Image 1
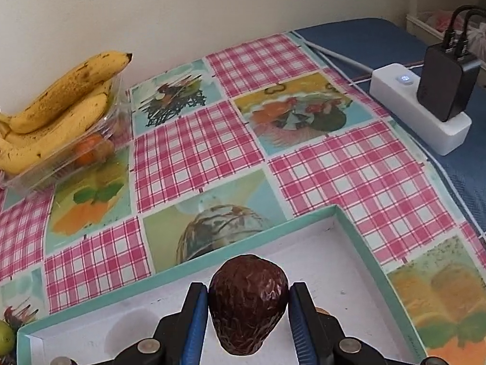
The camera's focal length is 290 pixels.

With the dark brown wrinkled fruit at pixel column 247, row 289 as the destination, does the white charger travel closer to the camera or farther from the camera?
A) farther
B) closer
B)
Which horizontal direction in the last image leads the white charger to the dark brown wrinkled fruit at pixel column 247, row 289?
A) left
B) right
A)
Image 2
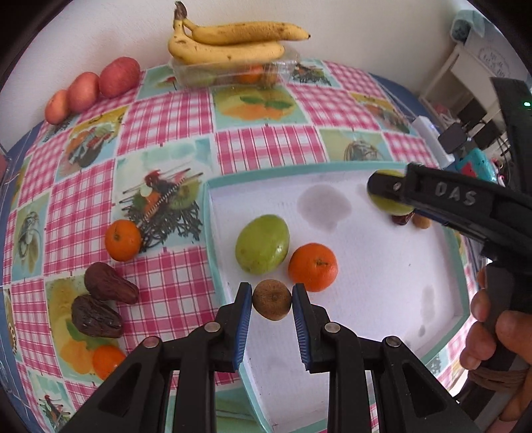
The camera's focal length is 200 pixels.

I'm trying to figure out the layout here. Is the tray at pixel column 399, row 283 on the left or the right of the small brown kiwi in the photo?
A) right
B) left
A)
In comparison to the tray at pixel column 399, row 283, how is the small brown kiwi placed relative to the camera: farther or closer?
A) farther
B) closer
B)
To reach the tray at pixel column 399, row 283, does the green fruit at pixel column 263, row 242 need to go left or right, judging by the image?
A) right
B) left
A)
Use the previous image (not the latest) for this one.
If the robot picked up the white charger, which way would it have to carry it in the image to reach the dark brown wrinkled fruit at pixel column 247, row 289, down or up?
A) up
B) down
B)
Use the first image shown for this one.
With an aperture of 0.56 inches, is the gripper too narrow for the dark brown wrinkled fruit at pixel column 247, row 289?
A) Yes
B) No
A)
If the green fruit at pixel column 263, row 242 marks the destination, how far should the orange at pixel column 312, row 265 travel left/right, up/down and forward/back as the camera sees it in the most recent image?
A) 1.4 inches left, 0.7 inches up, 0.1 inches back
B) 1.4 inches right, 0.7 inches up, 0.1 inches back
A)
